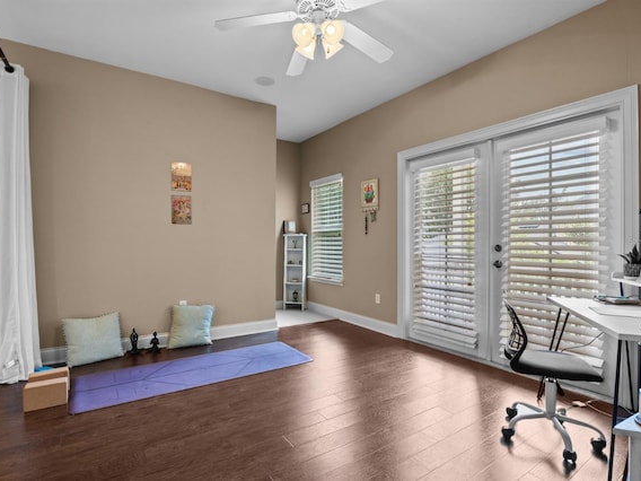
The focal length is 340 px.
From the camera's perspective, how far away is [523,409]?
2418mm

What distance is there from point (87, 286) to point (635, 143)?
15.4 ft

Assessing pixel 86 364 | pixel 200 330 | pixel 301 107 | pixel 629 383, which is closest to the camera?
pixel 629 383

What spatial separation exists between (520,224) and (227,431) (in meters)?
2.85

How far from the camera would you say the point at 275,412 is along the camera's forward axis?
234 centimetres

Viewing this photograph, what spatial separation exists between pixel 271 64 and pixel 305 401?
10.1 ft

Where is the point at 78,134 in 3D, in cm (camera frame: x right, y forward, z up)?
(-238, 330, 104)

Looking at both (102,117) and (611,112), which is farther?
(102,117)

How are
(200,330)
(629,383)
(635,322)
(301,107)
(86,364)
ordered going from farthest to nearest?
1. (301,107)
2. (200,330)
3. (86,364)
4. (629,383)
5. (635,322)

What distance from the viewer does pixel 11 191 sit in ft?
8.97

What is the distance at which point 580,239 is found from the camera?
271cm

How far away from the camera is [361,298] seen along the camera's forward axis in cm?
480

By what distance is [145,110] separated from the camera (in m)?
3.64

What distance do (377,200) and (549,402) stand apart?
2877 mm

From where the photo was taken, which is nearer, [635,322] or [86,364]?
[635,322]

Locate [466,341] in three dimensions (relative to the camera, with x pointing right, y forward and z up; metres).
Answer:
(1.46, 3.51, -1.01)

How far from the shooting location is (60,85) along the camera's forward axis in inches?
126

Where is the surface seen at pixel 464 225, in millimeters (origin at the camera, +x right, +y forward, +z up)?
(1460, 3559, 156)

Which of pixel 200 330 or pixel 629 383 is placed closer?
pixel 629 383

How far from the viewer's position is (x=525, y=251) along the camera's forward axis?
3070 mm

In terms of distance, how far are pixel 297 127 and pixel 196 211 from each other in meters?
2.24

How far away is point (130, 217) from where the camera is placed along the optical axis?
3.57 metres

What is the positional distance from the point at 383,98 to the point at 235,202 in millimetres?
2228
